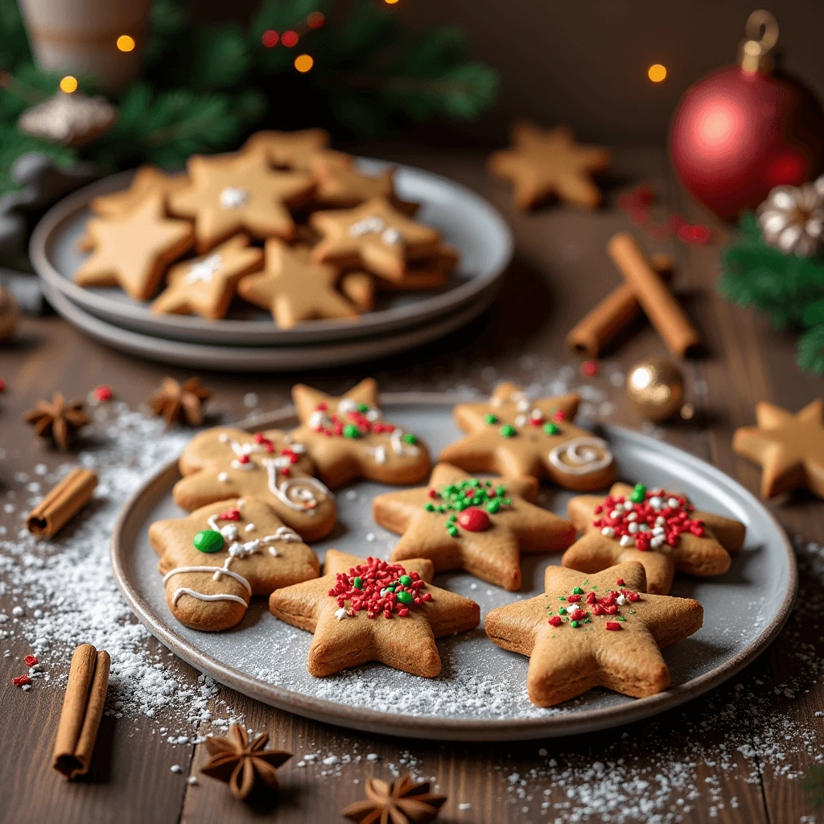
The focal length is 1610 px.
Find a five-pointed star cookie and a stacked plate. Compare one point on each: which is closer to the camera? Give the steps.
Five-pointed star cookie: pixel (593, 633), depth ≈ 59.5 cm
Stacked plate: pixel (253, 323), depth ≈ 80.8 cm
Depths: 59.5 < 80.8
Closer to the camera: five-pointed star cookie
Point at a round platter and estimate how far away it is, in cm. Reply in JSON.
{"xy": [467, 655], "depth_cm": 61.1}
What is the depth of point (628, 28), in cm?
108.3
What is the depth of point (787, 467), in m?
0.719
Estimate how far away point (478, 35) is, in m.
1.104
